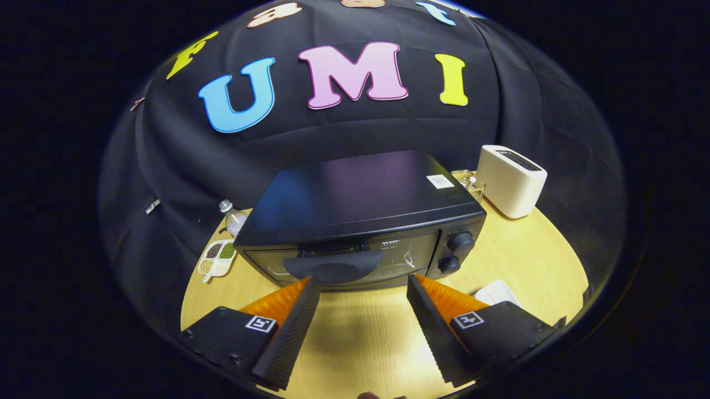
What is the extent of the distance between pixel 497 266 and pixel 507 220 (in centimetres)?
17.4

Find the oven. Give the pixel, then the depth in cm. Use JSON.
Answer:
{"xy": [360, 221], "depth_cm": 18.7}

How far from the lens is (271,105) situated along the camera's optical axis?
0.51 meters

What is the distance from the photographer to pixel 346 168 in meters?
0.30

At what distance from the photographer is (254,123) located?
53.1 centimetres

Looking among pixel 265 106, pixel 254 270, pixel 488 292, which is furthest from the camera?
pixel 265 106

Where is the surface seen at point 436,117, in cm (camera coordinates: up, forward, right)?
(42.6, 62.0, 31.4)

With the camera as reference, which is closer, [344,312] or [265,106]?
[344,312]

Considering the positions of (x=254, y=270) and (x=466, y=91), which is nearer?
(x=254, y=270)

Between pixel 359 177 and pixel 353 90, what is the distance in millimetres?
497

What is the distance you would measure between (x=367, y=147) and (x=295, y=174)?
0.43m

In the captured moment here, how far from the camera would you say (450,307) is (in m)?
0.09

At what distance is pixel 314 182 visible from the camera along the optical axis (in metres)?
0.28

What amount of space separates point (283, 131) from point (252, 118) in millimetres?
147

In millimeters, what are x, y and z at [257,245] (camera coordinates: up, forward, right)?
(-50, 177, -116)

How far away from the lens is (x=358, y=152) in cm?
67.9

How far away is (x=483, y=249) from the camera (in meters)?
0.32

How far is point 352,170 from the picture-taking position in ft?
0.96
